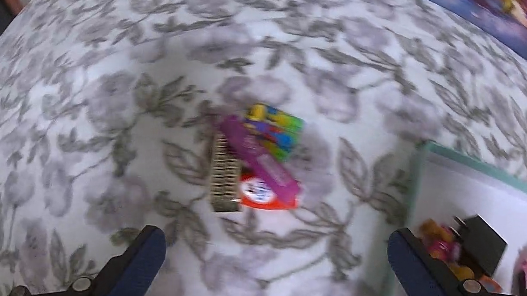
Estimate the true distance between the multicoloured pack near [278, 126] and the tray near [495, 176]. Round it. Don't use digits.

Twenty-two centimetres

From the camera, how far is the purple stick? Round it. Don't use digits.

Nineteen centimetres

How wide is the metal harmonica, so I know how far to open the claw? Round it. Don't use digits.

Two centimetres

